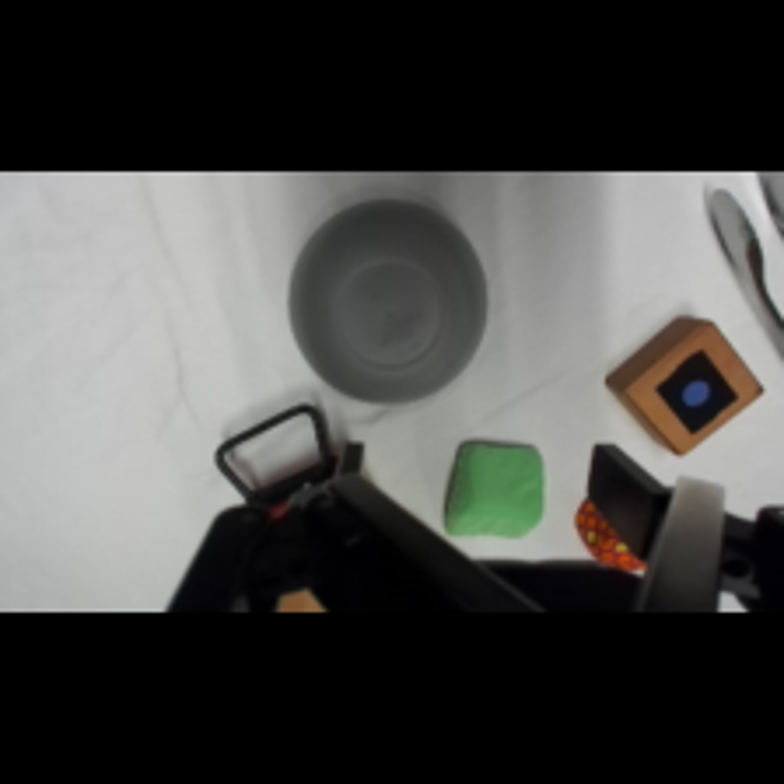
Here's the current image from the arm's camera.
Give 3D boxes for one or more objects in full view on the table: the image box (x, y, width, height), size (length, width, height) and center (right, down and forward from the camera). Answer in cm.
gray bowl: [290, 200, 196, 202], [15.3, 15.1, 6.4], [-0.2, -7.0, 34.3] cm
wooden block: [606, 318, 157, 137], [9.4, 9.4, 3.8], [25.5, -0.6, 37.9] cm
green block: [444, 444, 98, 95], [8.6, 8.2, 4.4], [9.4, 9.2, 39.8] cm

